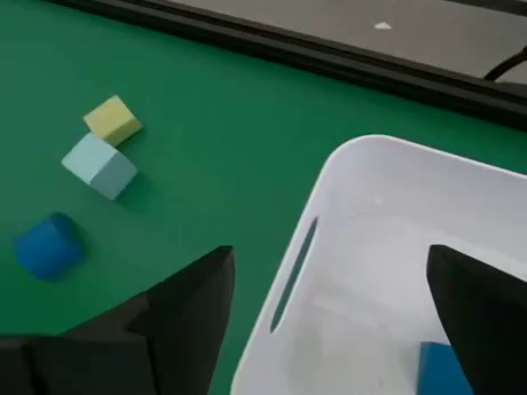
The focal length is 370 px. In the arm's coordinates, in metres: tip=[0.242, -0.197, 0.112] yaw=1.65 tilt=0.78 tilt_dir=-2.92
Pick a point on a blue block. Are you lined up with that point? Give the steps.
Blue block: pixel (48, 251)
Going straight down, the gripper lands at: (340, 306)
Offset right in the picture: about -0.185 m
Offset up in the picture: about 0.035 m
Picture right, in the arm's axes = (cos(yaw), sin(yaw)) = (cos(1.65), sin(1.65)) = (-0.079, 0.997)
Picture up, in the arm's axes = (-sin(yaw), cos(yaw)) = (-0.997, -0.079)
Move = offset right * picture right + offset up * picture up = -0.185 * (-0.079, 0.997) + 0.035 * (-0.997, -0.079) = (-0.020, -0.187) m
Target = tip + move = (0.242, -0.197) + (-0.020, -0.187) = (0.222, -0.384) m
Distance to move = sqrt((-0.020)^2 + (-0.187)^2) = 0.188 m
Lined up (within 0.02 m)? 0.188 >= 0.02, so no
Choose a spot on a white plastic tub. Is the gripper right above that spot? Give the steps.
White plastic tub: pixel (402, 198)
Going straight down, the gripper lands at: (340, 306)
Offset right in the picture: about 0.037 m
Offset up in the picture: about 0.053 m
Picture right, in the arm's axes = (cos(yaw), sin(yaw)) = (cos(1.65), sin(1.65)) = (-0.079, 0.997)
Picture up, in the arm's axes = (-sin(yaw), cos(yaw)) = (-0.997, -0.079)
Move = offset right * picture right + offset up * picture up = 0.037 * (-0.079, 0.997) + 0.053 * (-0.997, -0.079) = (-0.056, 0.033) m
Target = tip + move = (0.242, -0.197) + (-0.056, 0.033) = (0.186, -0.164) m
Distance to move = sqrt((-0.056)^2 + 0.033^2) = 0.065 m
Lined up (within 0.02 m)? 0.065 >= 0.02, so no
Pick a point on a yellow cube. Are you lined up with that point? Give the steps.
Yellow cube: pixel (112, 121)
Going straight down, the gripper lands at: (340, 306)
Offset right in the picture: about -0.161 m
Offset up in the picture: about 0.132 m
Picture right, in the arm's axes = (cos(yaw), sin(yaw)) = (cos(1.65), sin(1.65)) = (-0.079, 0.997)
Picture up, in the arm's axes = (-sin(yaw), cos(yaw)) = (-0.997, -0.079)
Move = offset right * picture right + offset up * picture up = -0.161 * (-0.079, 0.997) + 0.132 * (-0.997, -0.079) = (-0.119, -0.171) m
Target = tip + move = (0.242, -0.197) + (-0.119, -0.171) = (0.123, -0.368) m
Distance to move = sqrt((-0.119)^2 + (-0.171)^2) = 0.208 m
Lined up (within 0.02 m)? 0.208 >= 0.02, so no
